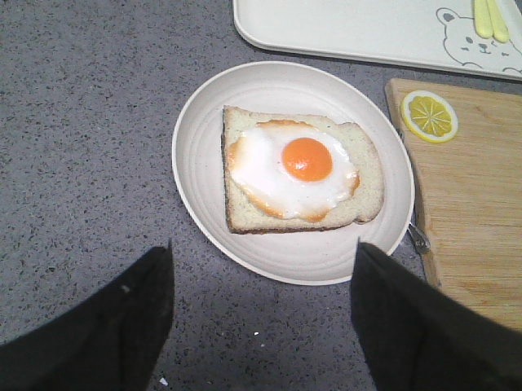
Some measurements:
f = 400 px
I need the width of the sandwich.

0.137 meters

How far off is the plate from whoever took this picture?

0.334 meters

